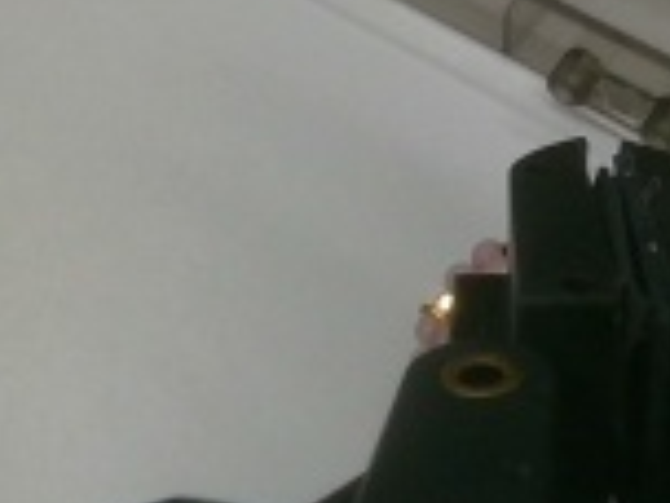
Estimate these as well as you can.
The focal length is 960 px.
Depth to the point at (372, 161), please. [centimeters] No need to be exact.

~23 centimeters.

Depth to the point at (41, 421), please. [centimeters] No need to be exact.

~22 centimeters.

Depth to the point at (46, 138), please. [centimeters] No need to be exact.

~25 centimeters.

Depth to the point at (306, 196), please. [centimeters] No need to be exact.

~23 centimeters.

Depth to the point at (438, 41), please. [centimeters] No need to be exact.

~25 centimeters.

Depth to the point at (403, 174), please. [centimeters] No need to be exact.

~23 centimeters.

